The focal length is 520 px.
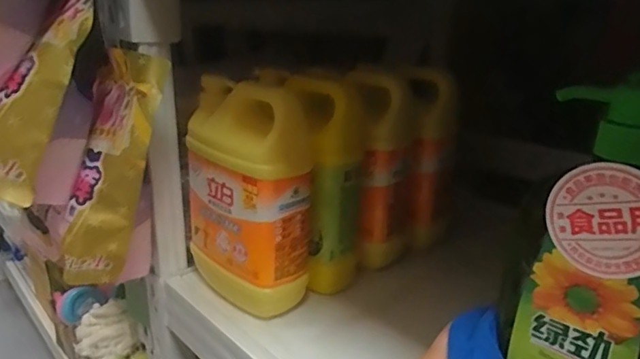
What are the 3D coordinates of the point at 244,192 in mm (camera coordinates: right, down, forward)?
(-69, 12, 478)

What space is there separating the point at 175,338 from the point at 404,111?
0.37 meters

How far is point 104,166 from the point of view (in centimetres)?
48.8

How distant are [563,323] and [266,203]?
265 millimetres

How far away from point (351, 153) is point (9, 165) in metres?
0.31

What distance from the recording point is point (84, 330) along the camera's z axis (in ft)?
2.96

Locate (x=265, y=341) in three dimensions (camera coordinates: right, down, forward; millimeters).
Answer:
(-49, 146, 472)

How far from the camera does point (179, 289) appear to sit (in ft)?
1.86

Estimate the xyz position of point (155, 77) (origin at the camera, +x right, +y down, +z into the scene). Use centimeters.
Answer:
(-14.8, -9.2, 47.2)

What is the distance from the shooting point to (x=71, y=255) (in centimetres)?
50.6

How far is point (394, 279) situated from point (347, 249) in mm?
73

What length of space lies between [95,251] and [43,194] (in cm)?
7.5

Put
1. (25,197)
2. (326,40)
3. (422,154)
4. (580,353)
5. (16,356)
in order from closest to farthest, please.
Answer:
(580,353) → (25,197) → (422,154) → (326,40) → (16,356)

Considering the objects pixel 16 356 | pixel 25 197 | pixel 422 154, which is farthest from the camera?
pixel 16 356

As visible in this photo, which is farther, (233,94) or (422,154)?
(422,154)

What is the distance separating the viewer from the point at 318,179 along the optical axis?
501 mm

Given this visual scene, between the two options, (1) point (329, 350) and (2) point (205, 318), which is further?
(2) point (205, 318)

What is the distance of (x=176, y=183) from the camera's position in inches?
22.54

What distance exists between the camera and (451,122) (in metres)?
0.61

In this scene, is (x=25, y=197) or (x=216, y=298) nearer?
(x=25, y=197)

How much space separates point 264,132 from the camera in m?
0.46

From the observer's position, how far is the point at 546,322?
28.5 centimetres

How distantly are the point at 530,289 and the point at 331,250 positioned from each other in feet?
0.88
